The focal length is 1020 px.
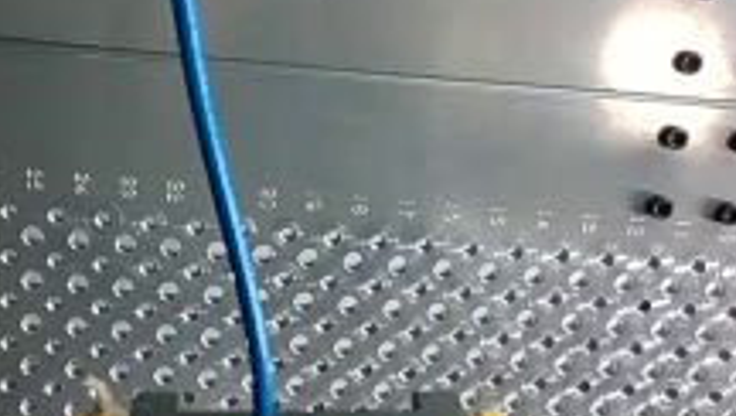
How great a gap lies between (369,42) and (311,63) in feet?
0.082

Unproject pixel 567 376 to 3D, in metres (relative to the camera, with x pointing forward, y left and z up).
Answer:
(0.469, -0.090, -0.077)

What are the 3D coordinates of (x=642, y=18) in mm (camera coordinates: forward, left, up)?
(437, -110, 75)

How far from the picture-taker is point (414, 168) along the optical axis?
44.2 centimetres

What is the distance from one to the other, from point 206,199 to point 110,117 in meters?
0.052

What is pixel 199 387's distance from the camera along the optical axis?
454mm

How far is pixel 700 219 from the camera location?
18.04 inches

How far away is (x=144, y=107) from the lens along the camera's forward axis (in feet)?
1.397

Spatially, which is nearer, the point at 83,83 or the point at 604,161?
the point at 83,83

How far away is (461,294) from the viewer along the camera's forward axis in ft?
1.501

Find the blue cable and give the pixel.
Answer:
[212, 124]

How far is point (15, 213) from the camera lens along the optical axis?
0.431 metres

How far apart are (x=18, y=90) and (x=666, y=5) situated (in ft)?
0.871

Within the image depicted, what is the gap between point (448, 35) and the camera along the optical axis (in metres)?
0.431

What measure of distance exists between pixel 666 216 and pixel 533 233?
2.18 inches

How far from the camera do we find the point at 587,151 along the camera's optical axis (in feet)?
1.466

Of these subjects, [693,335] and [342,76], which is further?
[693,335]
